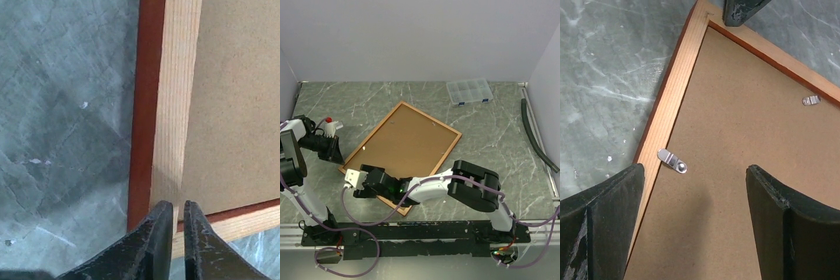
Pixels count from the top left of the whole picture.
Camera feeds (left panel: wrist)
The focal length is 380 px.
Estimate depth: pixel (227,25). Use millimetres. 143 mm
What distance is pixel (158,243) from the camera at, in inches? 4.1 in
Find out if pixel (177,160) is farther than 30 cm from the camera No
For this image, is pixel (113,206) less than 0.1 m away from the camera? No
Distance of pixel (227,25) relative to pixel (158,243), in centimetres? 8.7 cm
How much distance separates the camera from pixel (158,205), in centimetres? 13.3 cm
